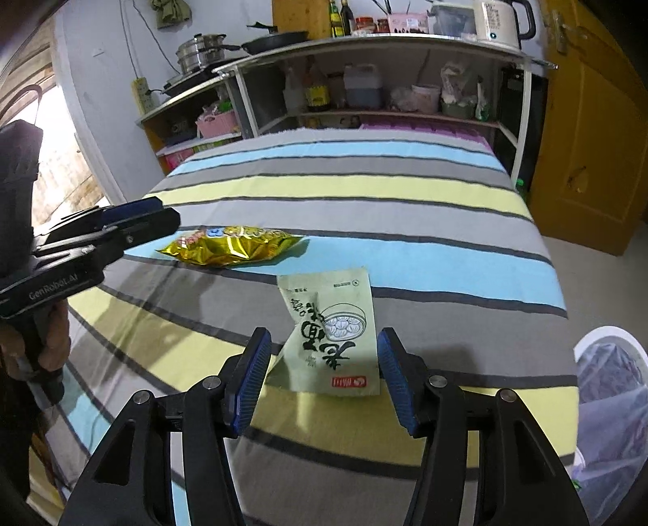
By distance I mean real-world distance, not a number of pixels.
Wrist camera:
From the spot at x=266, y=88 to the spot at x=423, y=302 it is 45.0 inches.
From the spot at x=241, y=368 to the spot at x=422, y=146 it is 13.2 inches.
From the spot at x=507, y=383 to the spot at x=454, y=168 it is 9.4 inches.
